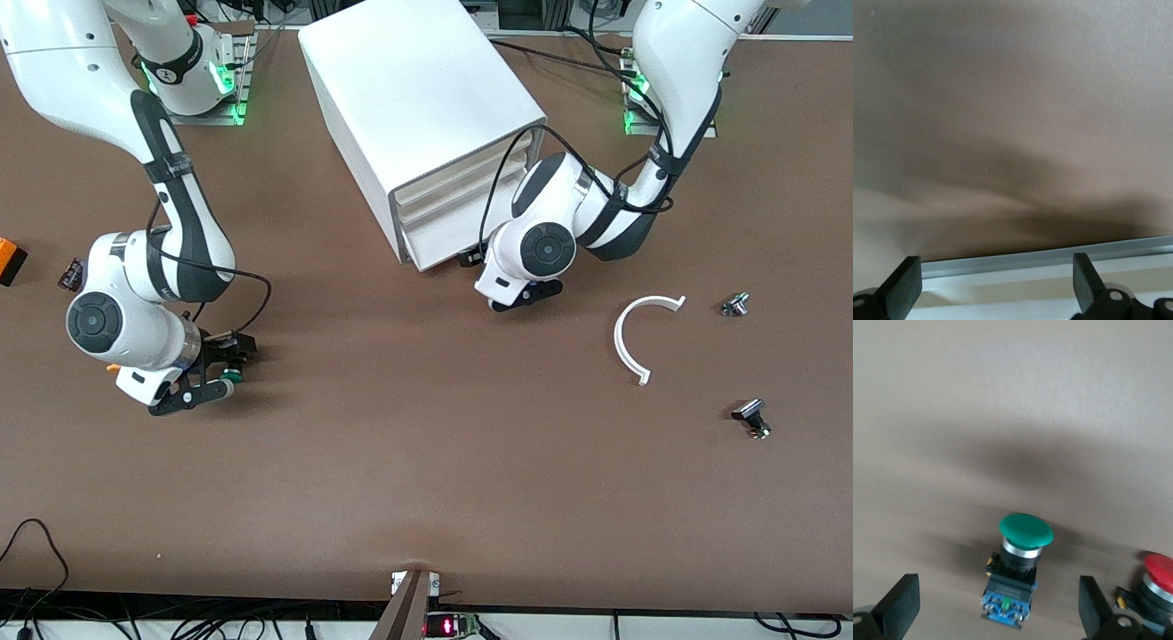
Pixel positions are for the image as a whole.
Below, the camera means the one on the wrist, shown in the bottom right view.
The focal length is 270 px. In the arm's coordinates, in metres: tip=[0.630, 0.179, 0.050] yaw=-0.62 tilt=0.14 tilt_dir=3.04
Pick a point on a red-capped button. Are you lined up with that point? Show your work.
Red-capped button: at (1169, 584)
Spot straight below the gripper: (1009, 559)
Offset right in the picture ≈ 0.109 m
Offset up in the picture ≈ -0.013 m
Picture right, in the arm's axes = (cos(yaw), sin(yaw)) = (cos(-0.62), sin(-0.62)) = (0.814, -0.581)
Picture up, in the arm's axes = (-sin(yaw), cos(yaw)) = (0.581, 0.814)
Move = offset right × picture right + offset up × picture up = 0.109 × (0.814, -0.581) + (-0.013) × (0.581, 0.814) = (0.081, -0.074) m
New position = tip + move = (0.630, 0.179) + (0.081, -0.074) = (0.711, 0.105) m
Distance to move = √(0.081² + (-0.074)²) = 0.110 m
Lined up (within 0.02 m)? 0.110 ≥ 0.02, so no
